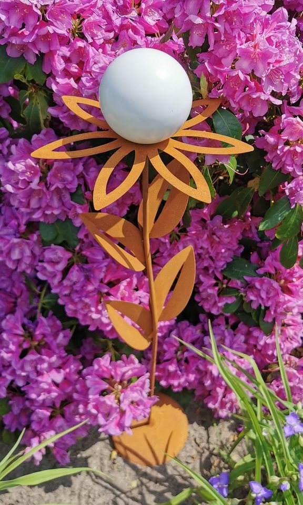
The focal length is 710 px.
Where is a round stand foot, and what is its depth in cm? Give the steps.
Pixel: (155, 435)
Edge pixels: (127, 459), (183, 411)
Apparent size = sqrt((183 - 127)^2 + (459 - 411)^2) = 74 px
True size ≈ 12.2 cm
Depth = focal length * true size / apparent size = 710 * 12.2 / 74 = 117.1 cm
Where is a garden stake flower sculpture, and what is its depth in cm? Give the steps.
Pixel: (139, 251)
Edge pixels: (142, 49), (158, 463)
Apparent size = sqrt((158 - 142)^2 + (463 - 49)^2) = 414 px
True size ≈ 56.3 cm
Depth = focal length * true size / apparent size = 710 * 56.3 / 414 = 96.6 cm
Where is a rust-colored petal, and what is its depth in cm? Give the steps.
Pixel: (81, 152)
Edge pixels: (31, 154), (120, 139)
Apparent size = sqrt((120 - 31)^2 + (154 - 139)^2) = 90 px
True size ≈ 10.6 cm
Depth = focal length * true size / apparent size = 710 * 10.6 / 90 = 83.6 cm
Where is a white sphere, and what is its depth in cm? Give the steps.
Pixel: (145, 95)
Edge pixels: (134, 49), (155, 141)
Apparent size = sqrt((155 - 134)^2 + (141 - 49)^2) = 94 px
True size ≈ 10.6 cm
Depth = focal length * true size / apparent size = 710 * 10.6 / 94 = 80.1 cm
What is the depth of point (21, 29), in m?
0.908
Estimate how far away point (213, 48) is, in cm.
88.3
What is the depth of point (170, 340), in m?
1.148
